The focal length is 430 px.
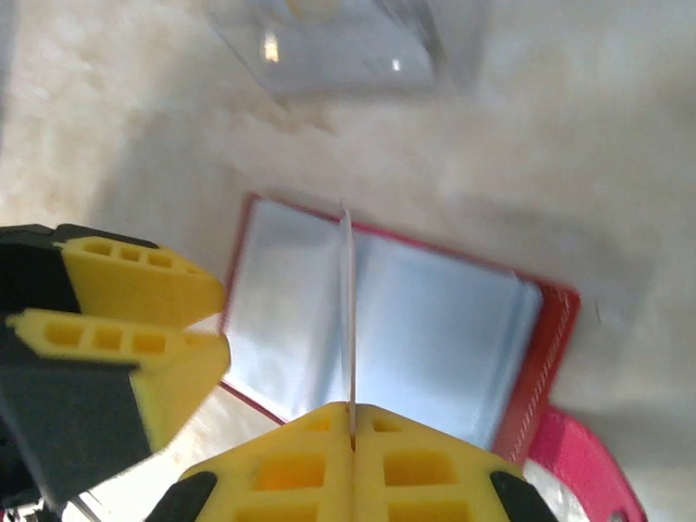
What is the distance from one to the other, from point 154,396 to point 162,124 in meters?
0.202

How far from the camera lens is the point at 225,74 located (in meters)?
0.241

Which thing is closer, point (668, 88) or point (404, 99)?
point (668, 88)

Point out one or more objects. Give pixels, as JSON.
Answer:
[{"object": "thin card", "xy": [348, 315]}]

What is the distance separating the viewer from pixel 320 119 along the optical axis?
8.08 inches

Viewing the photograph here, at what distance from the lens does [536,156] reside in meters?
0.154

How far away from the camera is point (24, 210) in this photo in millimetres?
368

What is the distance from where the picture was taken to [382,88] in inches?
7.39

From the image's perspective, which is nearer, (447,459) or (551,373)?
(447,459)

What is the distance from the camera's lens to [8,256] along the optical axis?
15.5 cm

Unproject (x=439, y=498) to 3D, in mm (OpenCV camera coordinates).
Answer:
(13, 32, 58)

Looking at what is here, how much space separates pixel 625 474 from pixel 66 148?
15.80 inches

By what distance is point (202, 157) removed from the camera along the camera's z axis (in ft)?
0.817

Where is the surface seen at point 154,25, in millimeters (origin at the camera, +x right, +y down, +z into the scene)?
(-127, -158, 278)

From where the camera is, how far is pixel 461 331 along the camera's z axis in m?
0.157

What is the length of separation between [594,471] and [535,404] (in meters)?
0.026

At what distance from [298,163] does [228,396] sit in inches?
5.08

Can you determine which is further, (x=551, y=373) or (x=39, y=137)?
(x=39, y=137)
